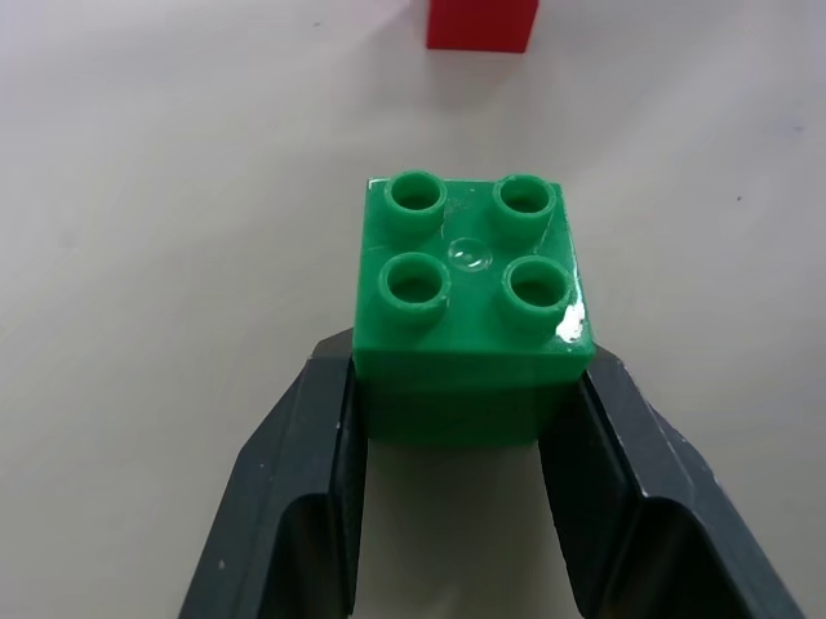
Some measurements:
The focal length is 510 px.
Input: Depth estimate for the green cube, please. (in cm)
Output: around 6.8 centimeters
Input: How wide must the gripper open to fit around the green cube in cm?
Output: around 3.1 centimeters
